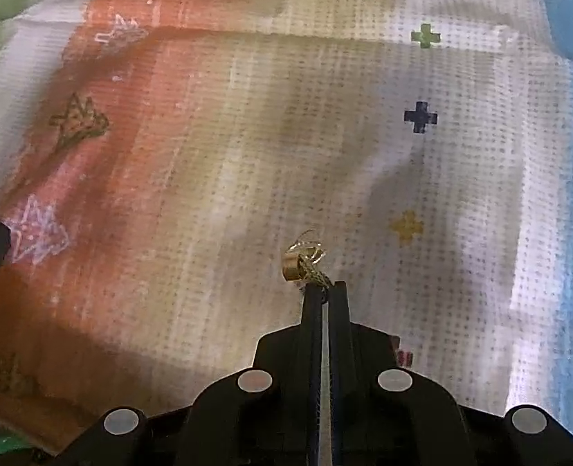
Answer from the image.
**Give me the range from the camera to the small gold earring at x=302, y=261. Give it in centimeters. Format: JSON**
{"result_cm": 12.8}

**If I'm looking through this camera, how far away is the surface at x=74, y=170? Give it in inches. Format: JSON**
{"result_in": 8.5}

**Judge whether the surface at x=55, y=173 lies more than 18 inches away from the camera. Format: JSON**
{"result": false}

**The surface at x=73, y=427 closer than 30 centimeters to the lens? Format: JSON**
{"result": true}

